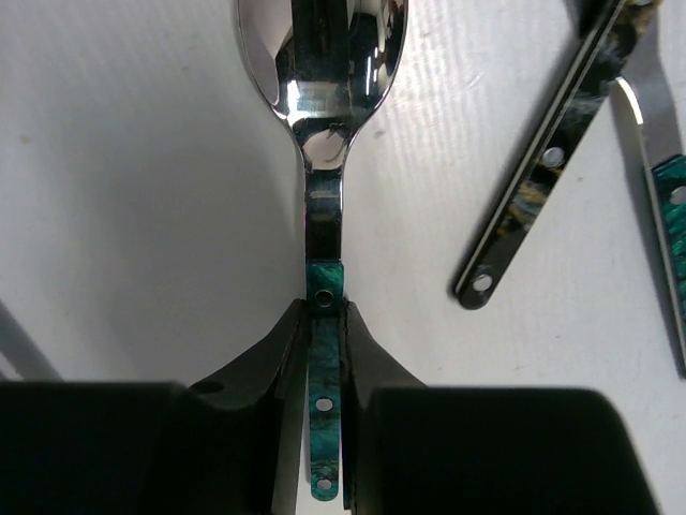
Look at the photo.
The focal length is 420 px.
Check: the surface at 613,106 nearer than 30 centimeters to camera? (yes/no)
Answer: Yes
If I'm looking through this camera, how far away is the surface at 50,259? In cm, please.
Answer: The surface at 50,259 sits 13.3 centimeters from the camera.
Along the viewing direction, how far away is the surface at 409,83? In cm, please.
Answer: Seen from the camera, the surface at 409,83 lies at a depth of 12.3 centimeters.
